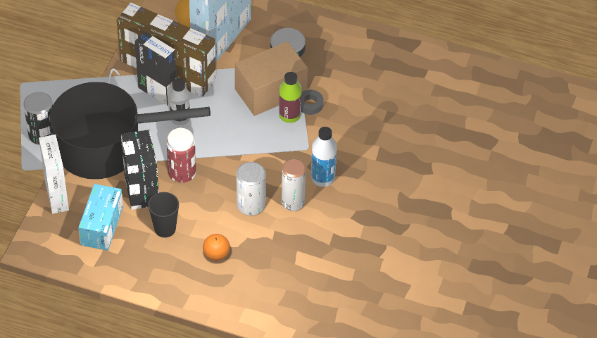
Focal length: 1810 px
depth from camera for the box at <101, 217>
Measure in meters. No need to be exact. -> 4.0 m
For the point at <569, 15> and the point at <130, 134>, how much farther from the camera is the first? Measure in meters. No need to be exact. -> 1.4 m
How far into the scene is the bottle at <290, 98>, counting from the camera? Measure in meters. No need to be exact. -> 4.2 m
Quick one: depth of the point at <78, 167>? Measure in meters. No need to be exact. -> 4.1 m
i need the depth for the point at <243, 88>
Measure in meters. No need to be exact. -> 4.3 m
